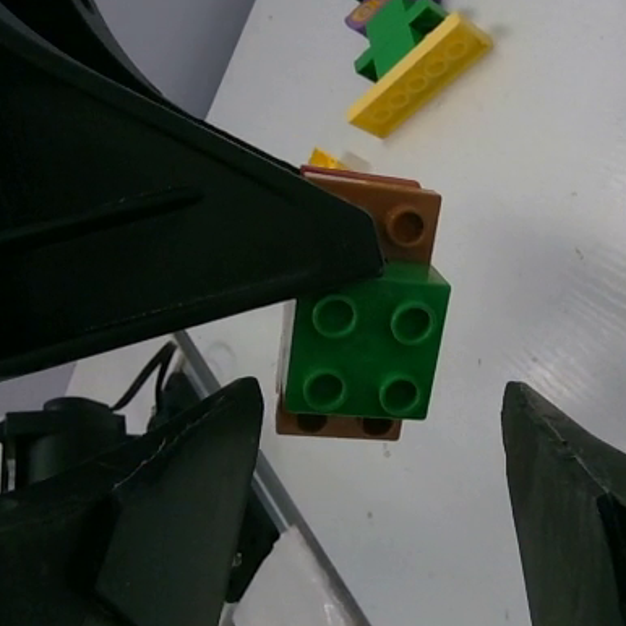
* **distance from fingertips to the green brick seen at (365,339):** 21 mm
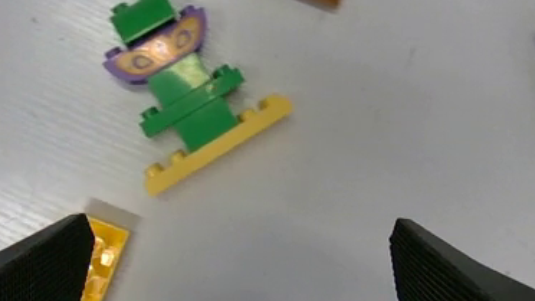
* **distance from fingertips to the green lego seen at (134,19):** 187 mm
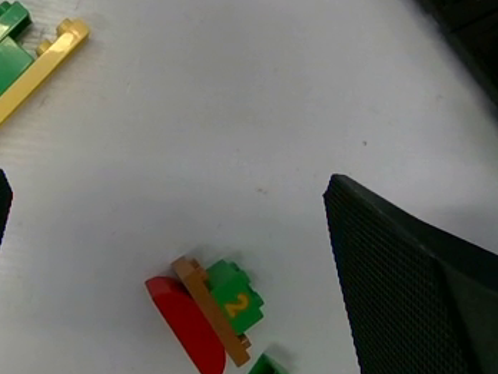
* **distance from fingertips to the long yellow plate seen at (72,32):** 170 mm
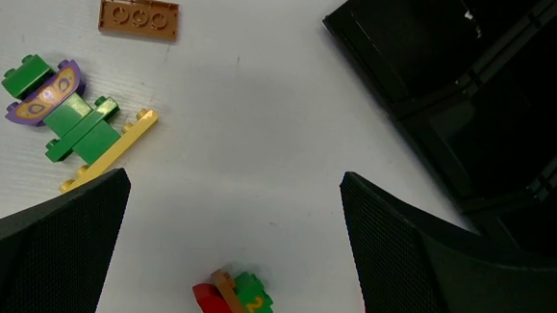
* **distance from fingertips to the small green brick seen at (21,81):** 201 mm
